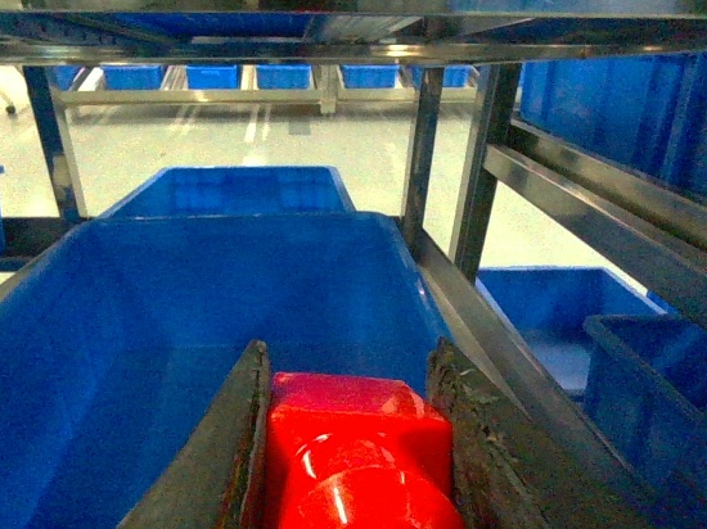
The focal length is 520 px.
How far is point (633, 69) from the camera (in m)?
0.640
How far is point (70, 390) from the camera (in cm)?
47.7
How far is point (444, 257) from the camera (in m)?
0.817
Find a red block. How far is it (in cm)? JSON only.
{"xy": [357, 457], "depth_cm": 7.5}
